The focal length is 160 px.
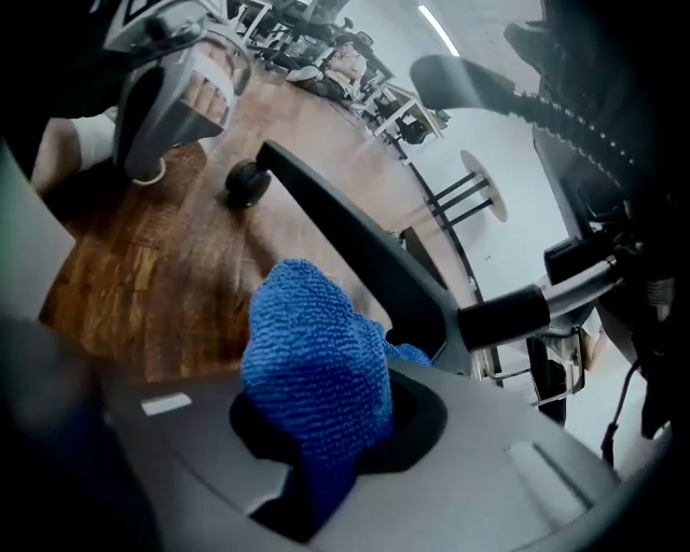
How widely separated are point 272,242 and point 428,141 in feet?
11.155

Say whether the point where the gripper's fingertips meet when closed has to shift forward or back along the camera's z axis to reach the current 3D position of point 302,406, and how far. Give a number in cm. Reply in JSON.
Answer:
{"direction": "back", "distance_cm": 5.1}

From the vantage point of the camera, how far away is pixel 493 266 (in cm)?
175.8

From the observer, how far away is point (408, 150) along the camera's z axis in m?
2.355

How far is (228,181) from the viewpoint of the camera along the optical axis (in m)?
0.184

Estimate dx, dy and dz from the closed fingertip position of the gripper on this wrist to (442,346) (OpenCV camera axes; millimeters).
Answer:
(90, 9, 10)

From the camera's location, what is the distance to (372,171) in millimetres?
801

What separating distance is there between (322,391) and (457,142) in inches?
136.16

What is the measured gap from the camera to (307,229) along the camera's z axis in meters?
0.300

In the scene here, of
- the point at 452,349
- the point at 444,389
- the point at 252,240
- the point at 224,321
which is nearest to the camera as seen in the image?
the point at 444,389

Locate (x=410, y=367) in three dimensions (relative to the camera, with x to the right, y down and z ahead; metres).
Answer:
(0.036, 0.052, 0.078)

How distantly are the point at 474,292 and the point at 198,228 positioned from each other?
8.495ft

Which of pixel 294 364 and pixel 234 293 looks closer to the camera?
pixel 294 364

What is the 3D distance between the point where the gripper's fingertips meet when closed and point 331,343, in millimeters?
43

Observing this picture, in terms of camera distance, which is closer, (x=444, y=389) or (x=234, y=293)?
(x=444, y=389)

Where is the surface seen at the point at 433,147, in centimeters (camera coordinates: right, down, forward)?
(155.9, -215.2, 218.5)

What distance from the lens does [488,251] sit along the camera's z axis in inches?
70.85

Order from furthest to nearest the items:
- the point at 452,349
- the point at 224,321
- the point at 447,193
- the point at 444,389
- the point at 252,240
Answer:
the point at 447,193, the point at 252,240, the point at 224,321, the point at 452,349, the point at 444,389

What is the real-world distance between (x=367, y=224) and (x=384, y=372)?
0.126 m

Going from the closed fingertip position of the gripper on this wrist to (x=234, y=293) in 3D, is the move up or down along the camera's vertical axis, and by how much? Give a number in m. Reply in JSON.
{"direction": "up", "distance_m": 0.027}

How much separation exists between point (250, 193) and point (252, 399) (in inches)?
9.54

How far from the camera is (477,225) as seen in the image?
1891 millimetres

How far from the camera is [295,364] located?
0.203 ft

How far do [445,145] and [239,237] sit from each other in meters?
3.371

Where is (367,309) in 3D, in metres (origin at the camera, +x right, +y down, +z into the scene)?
(0.047, 0.075, 0.314)

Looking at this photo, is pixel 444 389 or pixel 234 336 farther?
pixel 234 336

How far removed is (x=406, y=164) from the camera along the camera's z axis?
2.275 metres
